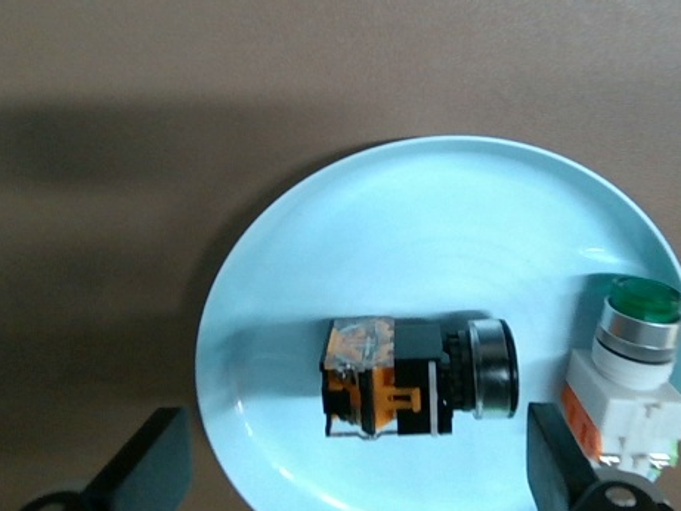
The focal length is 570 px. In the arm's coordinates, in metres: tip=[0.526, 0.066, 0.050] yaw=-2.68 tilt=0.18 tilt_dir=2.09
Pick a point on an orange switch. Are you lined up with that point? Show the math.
Orange switch: at (415, 375)
Where the gripper would land: (365, 364)
Offset right in the image ≈ 0.016 m
Offset up in the image ≈ -0.004 m
Image right, in the arm's axes = (cos(yaw), sin(yaw)) = (cos(-2.68), sin(-2.68)) = (-0.895, -0.445)
Image up, in the arm's axes = (-sin(yaw), cos(yaw)) = (0.445, -0.895)
Move = offset right × image right + offset up × image up = 0.016 × (-0.895, -0.445) + (-0.004) × (0.445, -0.895) = (-0.016, -0.004) m
New position = tip + move = (0.526, 0.066) + (-0.016, -0.004) = (0.510, 0.062) m
Length of the move = √((-0.016)² + (-0.004)²) = 0.016 m
Lined up (within 0.02 m)? 0.016 < 0.02, so yes
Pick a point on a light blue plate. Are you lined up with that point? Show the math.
Light blue plate: at (421, 211)
Where the gripper would land: (365, 364)
Offset right in the image ≈ 0.020 m
Offset up in the image ≈ 0.045 m
Image right, in the arm's axes = (cos(yaw), sin(yaw)) = (cos(-2.68), sin(-2.68)) = (-0.895, -0.445)
Image up, in the arm's axes = (-sin(yaw), cos(yaw)) = (0.445, -0.895)
Move = offset right × image right + offset up × image up = 0.020 × (-0.895, -0.445) + 0.045 × (0.445, -0.895) = (0.002, -0.049) m
New position = tip + move = (0.526, 0.066) + (0.002, -0.049) = (0.528, 0.017) m
Length of the move = √(0.002² + (-0.049)²) = 0.049 m
Lined up (within 0.02 m)? 0.049 ≥ 0.02, so no
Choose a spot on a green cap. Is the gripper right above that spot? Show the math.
Green cap: at (631, 381)
Where the gripper would land: (365, 364)
Offset right in the image ≈ 0.092 m
Offset up in the image ≈ -0.011 m
Image right, in the arm's axes = (cos(yaw), sin(yaw)) = (cos(-2.68), sin(-2.68)) = (-0.895, -0.445)
Image up, in the arm's axes = (-sin(yaw), cos(yaw)) = (0.445, -0.895)
Move = offset right × image right + offset up × image up = 0.092 × (-0.895, -0.445) + (-0.011) × (0.445, -0.895) = (-0.087, -0.031) m
New position = tip + move = (0.526, 0.066) + (-0.087, -0.031) = (0.439, 0.035) m
Length of the move = √((-0.087)² + (-0.031)²) = 0.092 m
Lined up (within 0.02 m)? 0.092 ≥ 0.02, so no
